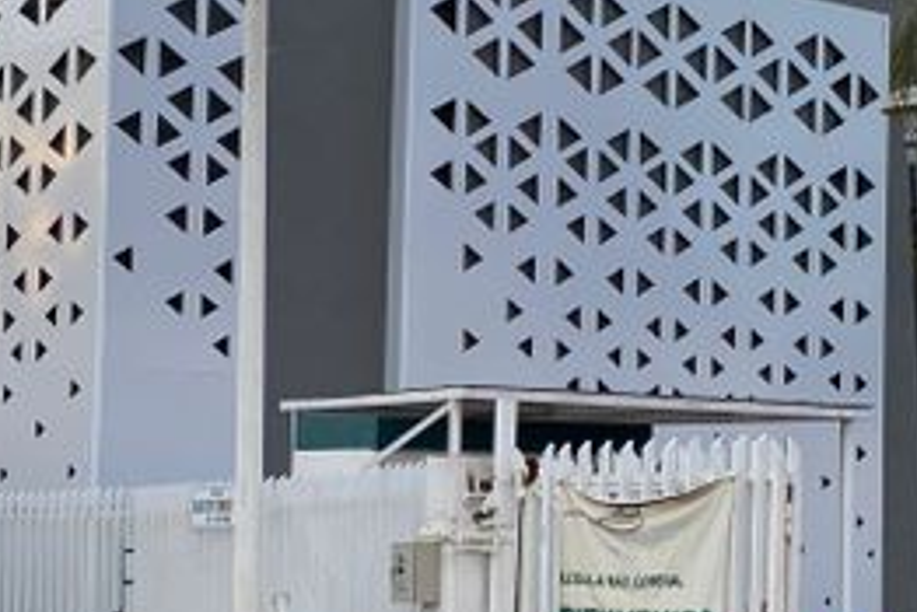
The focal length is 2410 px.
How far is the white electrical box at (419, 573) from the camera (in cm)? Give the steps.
Opposite edges: (418, 537), (418, 608)
True span ≈ 37.3 cm
Span in pixels = 608 - 537 = 71 px
Distance from the camera = focal length * true span / span in pixels = 2410 * 37.3 / 71 = 1266.1 cm
